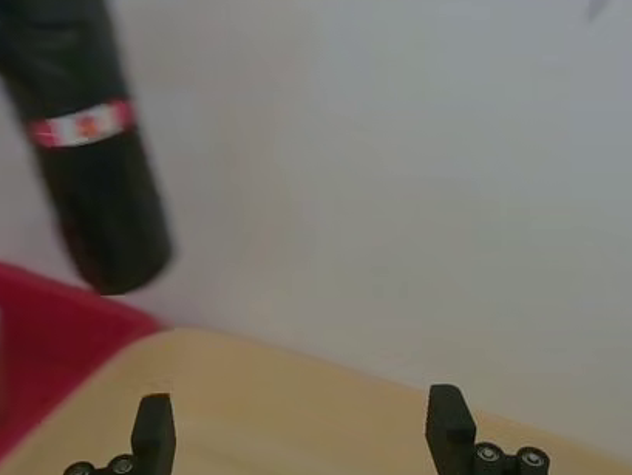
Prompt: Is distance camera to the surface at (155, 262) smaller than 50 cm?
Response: yes

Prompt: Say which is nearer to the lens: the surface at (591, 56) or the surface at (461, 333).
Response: the surface at (591, 56)

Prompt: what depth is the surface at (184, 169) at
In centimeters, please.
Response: 38.1 cm

